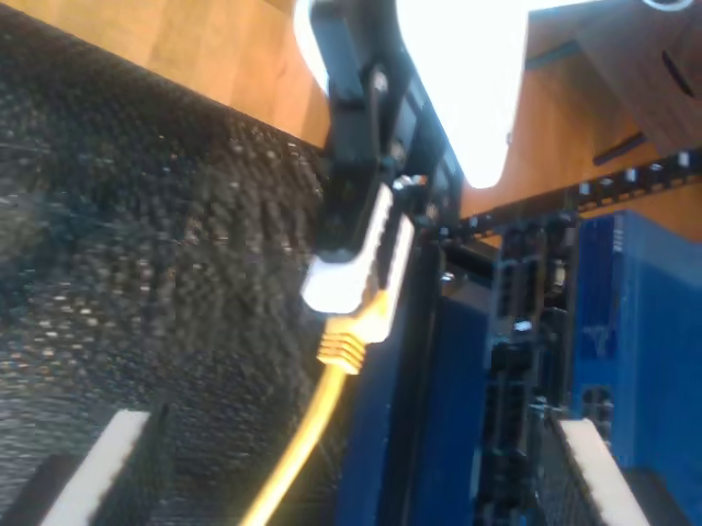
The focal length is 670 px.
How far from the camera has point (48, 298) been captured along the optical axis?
480 mm

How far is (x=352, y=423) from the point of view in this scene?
2.079 ft

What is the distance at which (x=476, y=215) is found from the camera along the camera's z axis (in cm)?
70.9

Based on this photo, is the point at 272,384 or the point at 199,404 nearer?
the point at 199,404

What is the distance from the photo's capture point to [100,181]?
0.504 meters

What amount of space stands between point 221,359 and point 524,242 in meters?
0.288

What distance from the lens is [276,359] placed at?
0.583 meters

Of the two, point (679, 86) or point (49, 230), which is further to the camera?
point (679, 86)

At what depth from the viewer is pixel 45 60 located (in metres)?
0.491

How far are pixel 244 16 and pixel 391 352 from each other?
395 millimetres

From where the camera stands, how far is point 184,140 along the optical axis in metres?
0.549

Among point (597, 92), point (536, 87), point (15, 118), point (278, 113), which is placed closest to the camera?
point (15, 118)

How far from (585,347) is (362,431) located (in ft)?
0.827

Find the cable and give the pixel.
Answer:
[297, 449]

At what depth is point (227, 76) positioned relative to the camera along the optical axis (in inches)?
27.73

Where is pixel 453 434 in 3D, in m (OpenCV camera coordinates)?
(0.100, 0.185, 0.711)

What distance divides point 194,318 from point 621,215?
0.355 m

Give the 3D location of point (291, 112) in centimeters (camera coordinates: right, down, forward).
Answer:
(-7.6, -16.5, 74.5)
